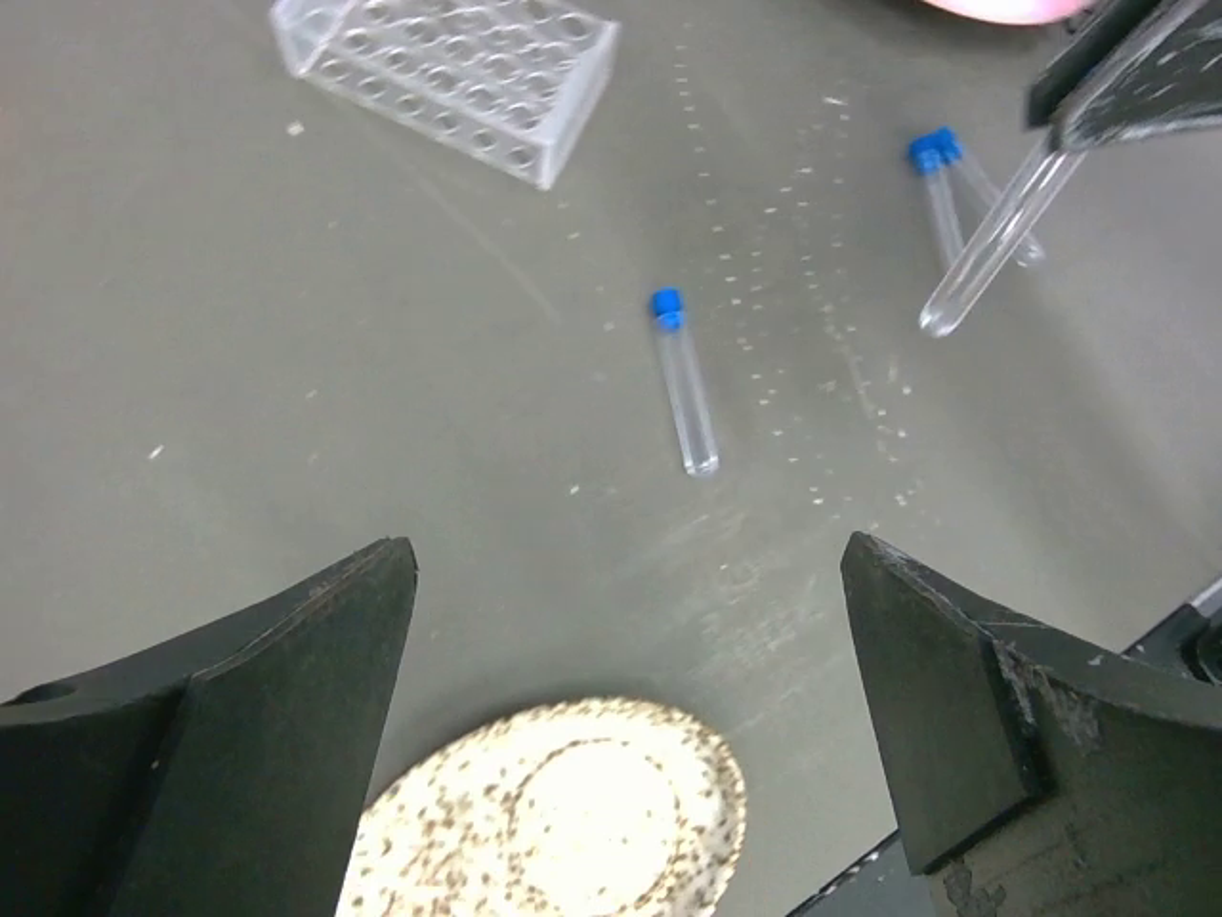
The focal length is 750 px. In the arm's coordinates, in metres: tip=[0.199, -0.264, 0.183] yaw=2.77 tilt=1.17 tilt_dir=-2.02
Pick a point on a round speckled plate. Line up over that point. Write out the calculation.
Round speckled plate: at (600, 807)
Where the gripper would land: (552, 622)
Gap right in the image ≈ 0.021 m
Gap up in the image ≈ -0.070 m
Image right, in the arm's axes = (cos(yaw), sin(yaw)) = (cos(2.77), sin(2.77)) = (-0.932, 0.363)
Image up, in the arm's axes = (-sin(yaw), cos(yaw)) = (-0.363, -0.932)
Move = gap right × image right + gap up × image up = 0.021 × (-0.932, 0.363) + (-0.070) × (-0.363, -0.932) = (0.006, 0.073) m
Goal = tip + move = (0.199, -0.264) + (0.006, 0.073) = (0.205, -0.191) m
Length of the move = √(0.006² + 0.073²) = 0.073 m
Lined up already (within 0.02 m)? 0.073 ≥ 0.02, so no
